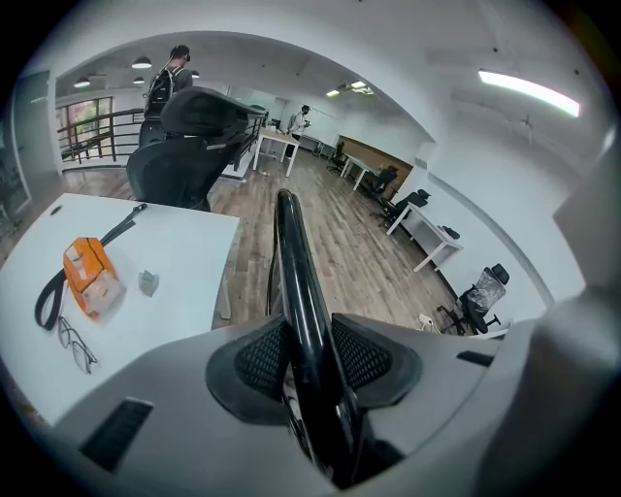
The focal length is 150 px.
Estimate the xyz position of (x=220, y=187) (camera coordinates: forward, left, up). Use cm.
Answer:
(183.9, 130.5, 82.2)

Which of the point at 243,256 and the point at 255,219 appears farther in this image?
the point at 255,219

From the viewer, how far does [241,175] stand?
216.8 cm

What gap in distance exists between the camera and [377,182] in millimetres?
3651

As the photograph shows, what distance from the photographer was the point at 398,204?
291.9 centimetres

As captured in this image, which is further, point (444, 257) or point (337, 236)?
point (444, 257)

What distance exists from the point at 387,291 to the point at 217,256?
5.841 feet

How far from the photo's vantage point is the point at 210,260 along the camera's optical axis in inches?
11.11

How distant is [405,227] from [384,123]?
3.498 meters

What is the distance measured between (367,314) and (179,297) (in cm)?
141.6

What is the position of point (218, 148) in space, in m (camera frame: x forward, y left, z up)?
(0.399, 0.317, 0.333)

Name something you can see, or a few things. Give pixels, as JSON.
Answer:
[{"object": "black office chair", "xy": [185, 146]}]

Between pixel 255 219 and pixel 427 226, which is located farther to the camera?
pixel 427 226

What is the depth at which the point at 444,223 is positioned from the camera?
2.391 m

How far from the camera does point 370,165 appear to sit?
4364mm

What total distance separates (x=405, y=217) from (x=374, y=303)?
2200mm

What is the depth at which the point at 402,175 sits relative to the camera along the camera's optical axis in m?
3.362

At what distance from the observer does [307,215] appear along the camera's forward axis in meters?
2.107
